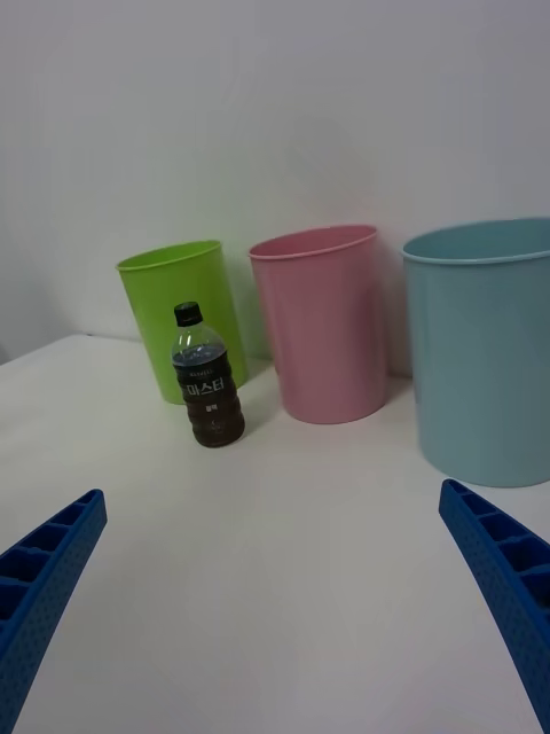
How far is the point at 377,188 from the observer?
1.842ft

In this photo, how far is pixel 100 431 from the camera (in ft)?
2.210

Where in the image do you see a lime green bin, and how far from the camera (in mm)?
(177, 281), 615 mm

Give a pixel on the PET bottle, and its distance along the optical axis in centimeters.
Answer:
(209, 377), 53.5 centimeters

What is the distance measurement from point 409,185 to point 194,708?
55.2 centimetres

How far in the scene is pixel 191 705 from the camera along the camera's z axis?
29.5 cm

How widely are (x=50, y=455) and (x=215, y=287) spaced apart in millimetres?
334

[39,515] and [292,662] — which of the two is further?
[39,515]

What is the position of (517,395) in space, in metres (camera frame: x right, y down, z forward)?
(0.205, 0.020, 0.372)

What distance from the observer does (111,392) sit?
2.621 feet

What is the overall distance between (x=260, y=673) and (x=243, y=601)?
2.42 inches

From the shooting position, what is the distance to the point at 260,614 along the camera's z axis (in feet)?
1.139

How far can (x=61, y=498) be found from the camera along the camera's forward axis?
0.534 meters

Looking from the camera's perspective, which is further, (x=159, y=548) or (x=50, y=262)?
(x=50, y=262)

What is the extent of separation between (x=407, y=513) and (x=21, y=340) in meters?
1.377

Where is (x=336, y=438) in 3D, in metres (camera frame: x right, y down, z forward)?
(0.080, 0.082, 0.545)

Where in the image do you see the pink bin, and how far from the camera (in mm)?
(319,322), 516 mm

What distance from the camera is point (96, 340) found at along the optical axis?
1109 mm

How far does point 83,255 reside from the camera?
39.46 inches

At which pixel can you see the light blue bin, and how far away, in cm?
(487, 350), 36.5 cm

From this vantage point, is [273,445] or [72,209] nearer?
[273,445]
